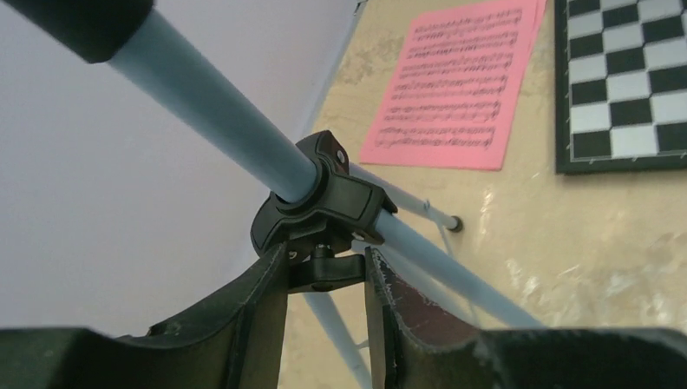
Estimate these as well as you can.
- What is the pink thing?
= It is a sheet of pink paper printed with music notation.
- Give me the direct distance from the spot located at (x=323, y=267) to the spot at (x=87, y=218). Answer in cm. Number only.
= 41.6
- Find the depth of the spot located at (x=323, y=267). Answer in cm. Number only.
= 14.5
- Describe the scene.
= A dark two-fingered gripper is at a black joint on a metal stand with pale grey-blue tubes. Behind it, on a shiny tan surface, are pink sheet music and part of a black and white checkered board. A plain pale wall fills the left side.
- Distance of the spot at (x=363, y=231) from the lens? Answer in cm. Number only.
= 14.4
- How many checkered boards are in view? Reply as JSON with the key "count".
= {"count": 1}
- Say the depth of the spot at (x=323, y=140). Answer in cm. Number only.
= 16.6
